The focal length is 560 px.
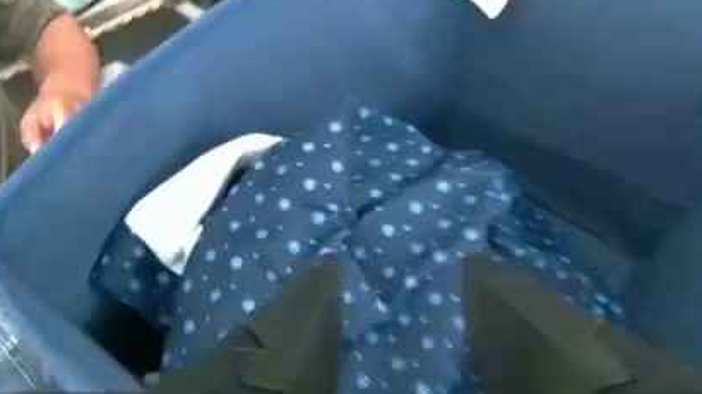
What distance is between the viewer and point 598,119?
432 mm

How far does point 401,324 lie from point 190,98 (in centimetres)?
15.3

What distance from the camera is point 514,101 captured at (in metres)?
0.47

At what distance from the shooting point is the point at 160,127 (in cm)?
26.7

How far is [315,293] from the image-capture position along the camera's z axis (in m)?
0.09

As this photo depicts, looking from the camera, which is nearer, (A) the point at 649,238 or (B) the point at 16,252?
(B) the point at 16,252

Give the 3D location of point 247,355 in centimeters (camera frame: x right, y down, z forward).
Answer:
(-1.2, 1.9, 6.7)

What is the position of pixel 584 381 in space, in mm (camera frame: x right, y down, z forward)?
(26, 20, 62)

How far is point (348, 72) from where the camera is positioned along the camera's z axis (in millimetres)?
370

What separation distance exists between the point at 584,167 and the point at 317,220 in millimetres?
315

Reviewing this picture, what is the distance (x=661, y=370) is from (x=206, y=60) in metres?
0.26

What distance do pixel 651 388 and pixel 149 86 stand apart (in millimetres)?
245

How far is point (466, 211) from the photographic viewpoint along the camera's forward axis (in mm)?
245

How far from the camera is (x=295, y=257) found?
0.742 feet

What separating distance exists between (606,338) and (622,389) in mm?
13

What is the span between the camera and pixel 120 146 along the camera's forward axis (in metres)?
0.25

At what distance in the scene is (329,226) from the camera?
0.23 meters

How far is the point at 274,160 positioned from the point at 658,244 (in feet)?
1.15

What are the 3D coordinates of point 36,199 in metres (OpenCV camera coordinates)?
(-0.124, 0.001, 0.222)

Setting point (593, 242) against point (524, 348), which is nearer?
point (524, 348)

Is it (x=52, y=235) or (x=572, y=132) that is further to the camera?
(x=572, y=132)

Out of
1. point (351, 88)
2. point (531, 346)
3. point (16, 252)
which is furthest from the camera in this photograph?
point (351, 88)

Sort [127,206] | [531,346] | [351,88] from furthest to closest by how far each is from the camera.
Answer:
[351,88] > [127,206] > [531,346]
